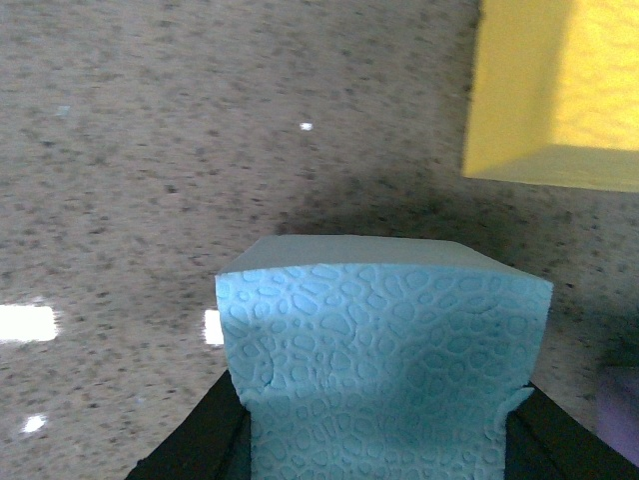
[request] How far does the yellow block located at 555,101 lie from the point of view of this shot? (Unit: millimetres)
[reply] 65
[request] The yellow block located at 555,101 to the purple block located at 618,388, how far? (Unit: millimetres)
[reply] 97
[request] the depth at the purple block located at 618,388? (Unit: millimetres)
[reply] 116
